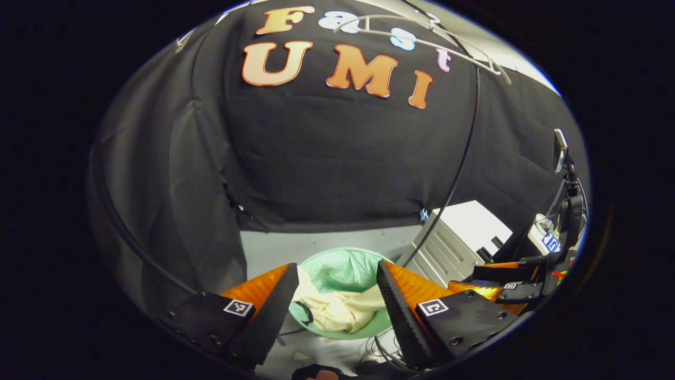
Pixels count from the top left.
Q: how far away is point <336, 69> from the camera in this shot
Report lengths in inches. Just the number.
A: 21.3
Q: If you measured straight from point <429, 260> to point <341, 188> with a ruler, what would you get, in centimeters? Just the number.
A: 70.3
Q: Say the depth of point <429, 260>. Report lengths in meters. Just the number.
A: 0.786
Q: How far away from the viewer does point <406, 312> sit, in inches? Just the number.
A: 2.7
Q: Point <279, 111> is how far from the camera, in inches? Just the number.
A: 24.5
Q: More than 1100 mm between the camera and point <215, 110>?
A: no
